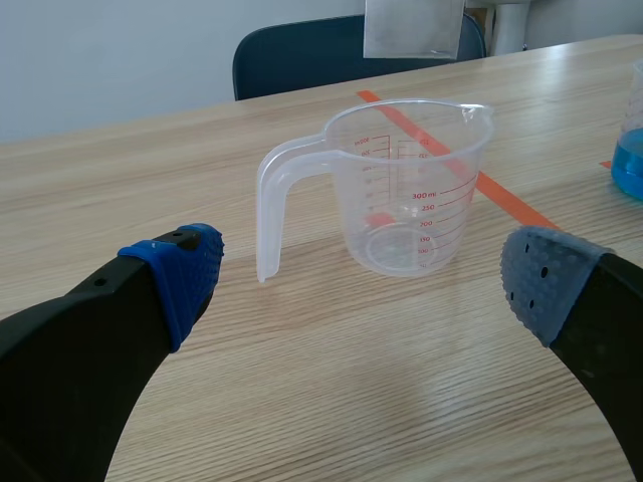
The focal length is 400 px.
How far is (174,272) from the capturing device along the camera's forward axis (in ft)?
0.315

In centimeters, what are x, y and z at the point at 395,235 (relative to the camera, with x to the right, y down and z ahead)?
(4.0, -0.7, 22.5)

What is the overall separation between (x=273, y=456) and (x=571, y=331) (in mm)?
132

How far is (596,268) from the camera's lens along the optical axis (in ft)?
0.264

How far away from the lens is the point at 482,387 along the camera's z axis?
0.608ft

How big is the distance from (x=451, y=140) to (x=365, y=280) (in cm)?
10.4

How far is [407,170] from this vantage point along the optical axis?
0.192m

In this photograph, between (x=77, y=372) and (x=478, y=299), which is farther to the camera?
(x=478, y=299)

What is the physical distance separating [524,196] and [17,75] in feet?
3.028

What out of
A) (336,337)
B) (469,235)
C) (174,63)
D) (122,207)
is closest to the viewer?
(336,337)

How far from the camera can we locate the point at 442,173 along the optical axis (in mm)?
196

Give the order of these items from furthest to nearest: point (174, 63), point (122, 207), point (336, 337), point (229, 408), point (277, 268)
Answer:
point (174, 63) → point (122, 207) → point (277, 268) → point (336, 337) → point (229, 408)

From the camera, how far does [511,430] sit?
6.60 inches

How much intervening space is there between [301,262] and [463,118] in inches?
5.40

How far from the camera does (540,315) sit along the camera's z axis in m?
0.100

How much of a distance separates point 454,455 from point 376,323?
7.8cm

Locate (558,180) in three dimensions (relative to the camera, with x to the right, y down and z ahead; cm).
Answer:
(19.3, -5.7, 32.5)

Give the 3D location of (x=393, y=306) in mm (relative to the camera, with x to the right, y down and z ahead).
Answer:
(40, 34, 232)

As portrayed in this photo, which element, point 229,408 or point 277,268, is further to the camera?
point 277,268

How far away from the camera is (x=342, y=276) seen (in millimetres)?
257

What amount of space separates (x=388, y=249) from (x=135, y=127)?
466 mm

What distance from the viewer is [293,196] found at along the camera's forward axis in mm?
347

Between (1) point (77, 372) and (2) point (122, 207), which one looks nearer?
(1) point (77, 372)
